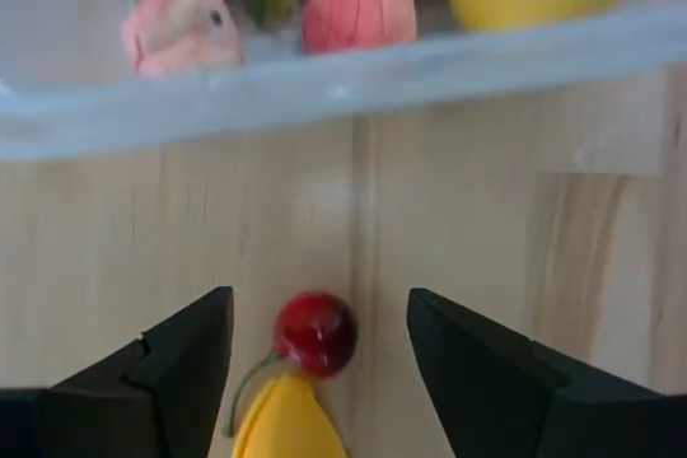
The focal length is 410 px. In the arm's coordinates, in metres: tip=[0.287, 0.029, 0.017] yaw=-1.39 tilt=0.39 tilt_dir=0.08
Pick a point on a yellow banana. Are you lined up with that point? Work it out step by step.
Yellow banana: at (284, 426)
Spot straight below the gripper: (317, 299)
Offset right in the picture ≈ -0.010 m
Offset up in the picture ≈ -0.037 m
Picture right, in the arm's axes = (cos(yaw), sin(yaw)) = (cos(-1.39), sin(-1.39)) = (0.180, -0.984)
Picture up, in the arm's axes = (-sin(yaw), cos(yaw)) = (0.984, 0.180)
Move = offset right × picture right + offset up × picture up = -0.010 × (0.180, -0.984) + (-0.037) × (0.984, 0.180) = (-0.038, 0.003) m
Target = tip + move = (0.287, 0.029) + (-0.038, 0.003) = (0.249, 0.032) m
Length of the move = √((-0.038)² + 0.003²) = 0.038 m
Lined up (within 0.02 m)? 0.038 ≥ 0.02, so no
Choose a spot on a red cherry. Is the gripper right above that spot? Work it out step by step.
Red cherry: at (314, 333)
Spot straight below the gripper: (317, 299)
Offset right in the picture ≈ -0.001 m
Offset up in the picture ≈ -0.010 m
Picture right, in the arm's axes = (cos(yaw), sin(yaw)) = (cos(-1.39), sin(-1.39)) = (0.180, -0.984)
Picture up, in the arm's axes = (-sin(yaw), cos(yaw)) = (0.984, 0.180)
Move = offset right × picture right + offset up × picture up = -0.001 × (0.180, -0.984) + (-0.010) × (0.984, 0.180) = (-0.010, -0.001) m
Target = tip + move = (0.287, 0.029) + (-0.010, -0.001) = (0.277, 0.028) m
Length of the move = √((-0.010)² + (-0.001)²) = 0.010 m
Lined up (within 0.02 m)? 0.010 < 0.02, so yes
